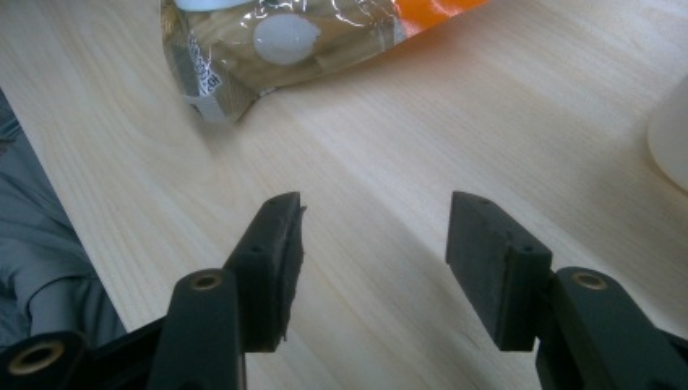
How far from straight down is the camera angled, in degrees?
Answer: About 25°.
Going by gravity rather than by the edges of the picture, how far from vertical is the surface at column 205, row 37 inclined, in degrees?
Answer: About 63°.
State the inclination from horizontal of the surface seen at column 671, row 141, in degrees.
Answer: About 80°.
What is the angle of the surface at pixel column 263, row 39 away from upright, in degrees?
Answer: About 39°.
